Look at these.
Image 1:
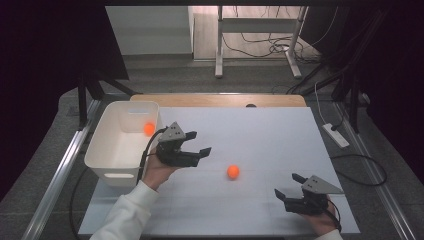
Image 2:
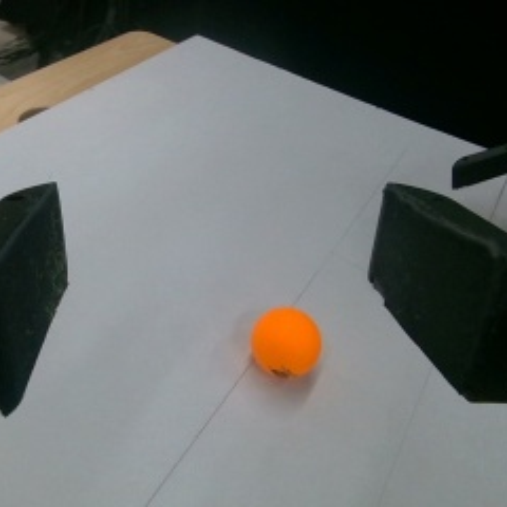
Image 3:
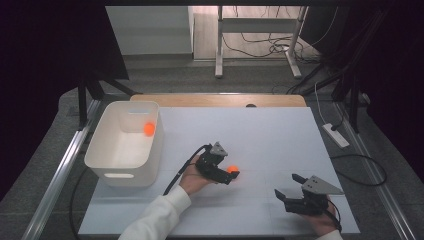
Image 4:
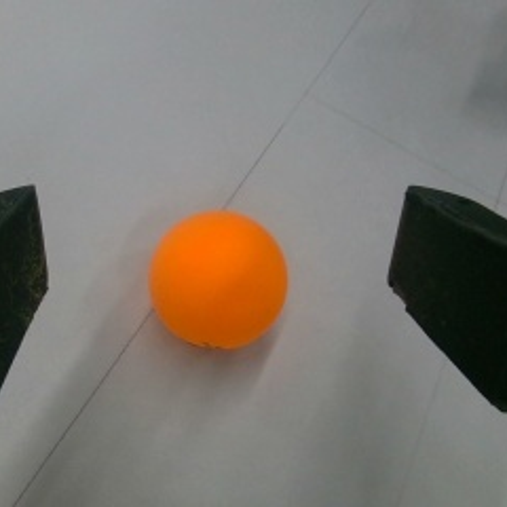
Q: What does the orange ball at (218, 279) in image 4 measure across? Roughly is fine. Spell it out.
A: Four centimetres
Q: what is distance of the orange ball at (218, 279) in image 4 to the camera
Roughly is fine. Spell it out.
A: Twelve centimetres
